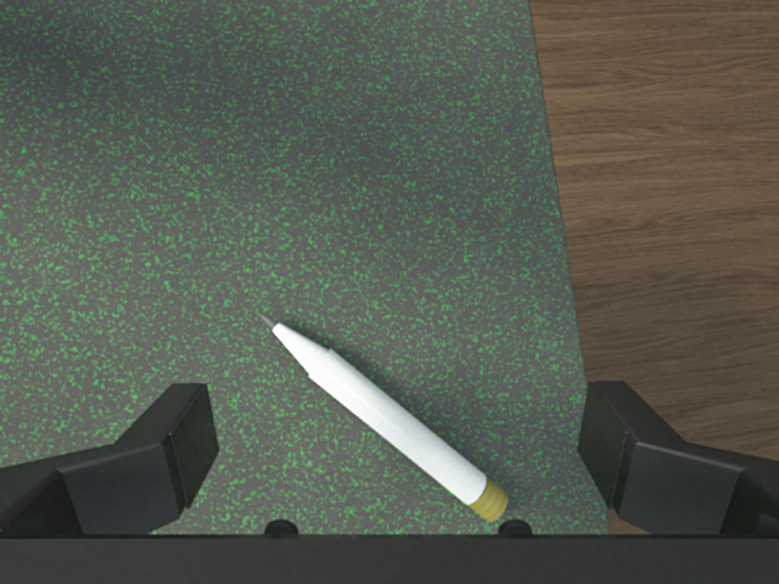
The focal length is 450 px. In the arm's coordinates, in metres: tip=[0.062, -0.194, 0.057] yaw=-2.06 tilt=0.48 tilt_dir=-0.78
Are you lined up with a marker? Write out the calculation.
Marker: at (394, 424)
Going straight down, the gripper lands at: (373, 388)
Gap right in the picture ≈ 0.008 m
Gap up in the picture ≈ -0.013 m
Picture right, in the arm's axes = (cos(yaw), sin(yaw)) = (cos(-2.06), sin(-2.06)) = (-0.470, -0.883)
Picture up, in the arm's axes = (-sin(yaw), cos(yaw)) = (0.883, -0.470)
Move = gap right · picture right + gap up · picture up = 0.008 · (-0.470, -0.883) + (-0.013) · (0.883, -0.470) = (-0.015, -0.001) m
Goal = tip + move = (0.062, -0.194) + (-0.015, -0.001) = (0.047, -0.195) m
Distance to move = √((-0.015)² + (-0.001)²) = 0.015 m
Lined up (within 0.02 m)? 0.015 < 0.02, so yes
